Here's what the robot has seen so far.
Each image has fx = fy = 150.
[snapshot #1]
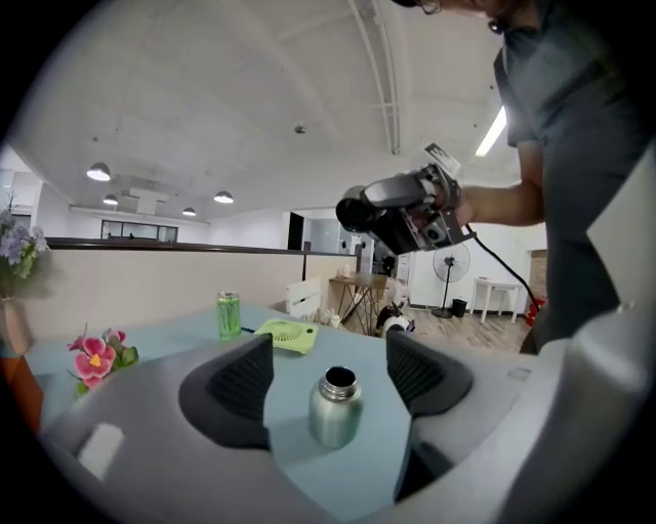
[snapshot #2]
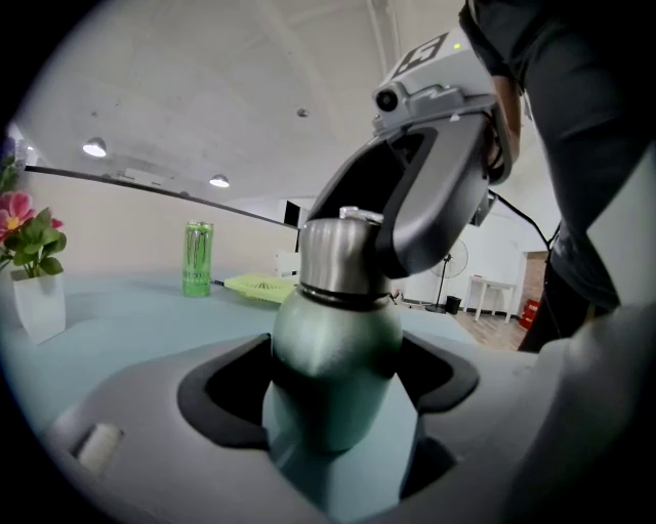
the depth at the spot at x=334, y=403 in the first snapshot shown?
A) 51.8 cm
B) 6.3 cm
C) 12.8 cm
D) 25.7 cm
C)
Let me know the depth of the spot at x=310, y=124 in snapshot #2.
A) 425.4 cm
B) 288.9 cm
B)
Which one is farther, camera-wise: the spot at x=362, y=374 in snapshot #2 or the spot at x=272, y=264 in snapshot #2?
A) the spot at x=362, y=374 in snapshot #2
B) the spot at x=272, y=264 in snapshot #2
B)
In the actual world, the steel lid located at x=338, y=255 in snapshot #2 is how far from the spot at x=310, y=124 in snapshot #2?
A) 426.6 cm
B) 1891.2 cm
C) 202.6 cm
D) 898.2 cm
A)
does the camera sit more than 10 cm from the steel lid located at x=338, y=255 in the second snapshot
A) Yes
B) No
B)
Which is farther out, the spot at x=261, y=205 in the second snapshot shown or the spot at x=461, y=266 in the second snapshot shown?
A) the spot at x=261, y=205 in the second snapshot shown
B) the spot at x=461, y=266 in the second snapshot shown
A)
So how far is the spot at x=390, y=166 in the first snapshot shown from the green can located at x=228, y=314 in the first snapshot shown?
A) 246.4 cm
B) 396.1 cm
B)
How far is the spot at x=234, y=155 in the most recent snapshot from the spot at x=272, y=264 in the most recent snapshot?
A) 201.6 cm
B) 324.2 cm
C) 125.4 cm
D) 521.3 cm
D)
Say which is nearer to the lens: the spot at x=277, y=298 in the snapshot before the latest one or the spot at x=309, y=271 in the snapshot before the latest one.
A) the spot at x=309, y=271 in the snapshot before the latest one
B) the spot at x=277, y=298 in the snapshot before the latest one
B)
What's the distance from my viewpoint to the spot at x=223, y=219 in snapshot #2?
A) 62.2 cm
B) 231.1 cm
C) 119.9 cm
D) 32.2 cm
A)
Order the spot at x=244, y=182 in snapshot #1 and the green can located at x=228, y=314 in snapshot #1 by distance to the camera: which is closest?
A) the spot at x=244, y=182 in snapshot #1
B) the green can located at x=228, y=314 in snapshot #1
B)
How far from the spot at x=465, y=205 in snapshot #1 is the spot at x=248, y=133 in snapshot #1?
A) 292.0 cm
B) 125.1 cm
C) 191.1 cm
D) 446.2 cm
D)
